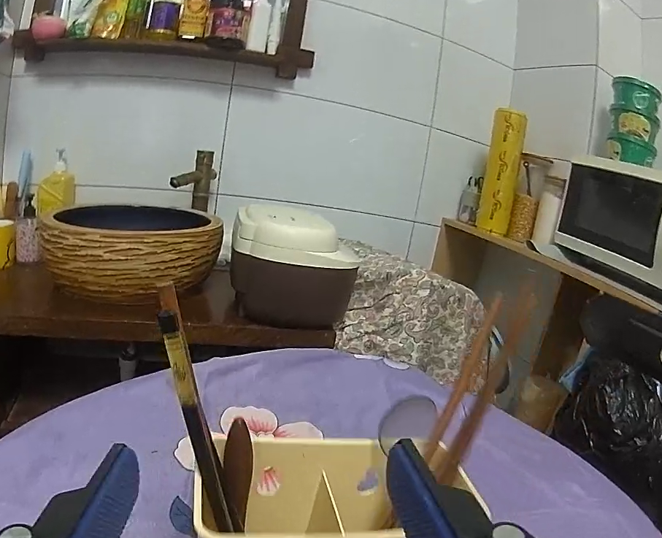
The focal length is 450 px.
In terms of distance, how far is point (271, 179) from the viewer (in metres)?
1.177

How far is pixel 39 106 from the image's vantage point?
0.912 metres

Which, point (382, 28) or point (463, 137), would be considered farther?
point (463, 137)

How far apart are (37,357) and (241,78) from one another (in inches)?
35.28

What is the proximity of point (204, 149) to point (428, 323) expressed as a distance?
2.289ft

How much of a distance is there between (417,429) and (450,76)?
4.198ft

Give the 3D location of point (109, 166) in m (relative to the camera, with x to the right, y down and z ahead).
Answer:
(-0.550, -0.279, 1.020)

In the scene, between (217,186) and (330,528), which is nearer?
(330,528)

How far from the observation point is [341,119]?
119.3 centimetres

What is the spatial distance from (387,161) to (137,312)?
0.835 m

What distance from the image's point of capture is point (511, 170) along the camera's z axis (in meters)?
1.156

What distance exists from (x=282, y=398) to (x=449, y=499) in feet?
1.505

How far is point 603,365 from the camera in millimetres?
726

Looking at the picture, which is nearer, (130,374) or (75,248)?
(75,248)

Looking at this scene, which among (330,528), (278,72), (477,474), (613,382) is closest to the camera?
(330,528)

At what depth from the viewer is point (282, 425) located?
1.573 ft

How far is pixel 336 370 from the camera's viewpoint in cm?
60.8

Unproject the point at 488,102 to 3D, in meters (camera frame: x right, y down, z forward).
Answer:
(0.520, -0.545, 1.323)

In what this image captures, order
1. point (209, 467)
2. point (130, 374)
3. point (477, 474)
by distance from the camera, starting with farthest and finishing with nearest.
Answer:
point (130, 374) → point (477, 474) → point (209, 467)

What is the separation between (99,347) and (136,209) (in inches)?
14.69

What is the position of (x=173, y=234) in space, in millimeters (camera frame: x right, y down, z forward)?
(-267, -63, 735)

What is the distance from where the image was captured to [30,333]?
2.069 ft

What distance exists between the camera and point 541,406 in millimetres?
1050
